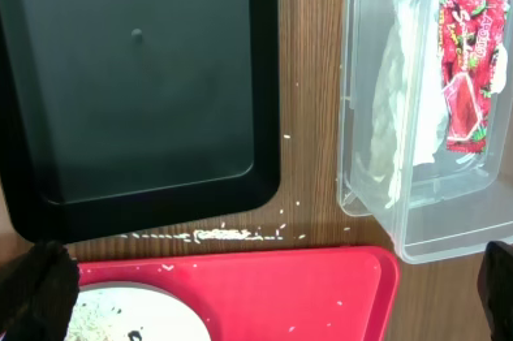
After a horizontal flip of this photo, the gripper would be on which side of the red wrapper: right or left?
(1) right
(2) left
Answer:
1
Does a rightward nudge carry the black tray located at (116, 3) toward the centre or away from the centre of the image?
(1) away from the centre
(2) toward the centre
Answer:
2
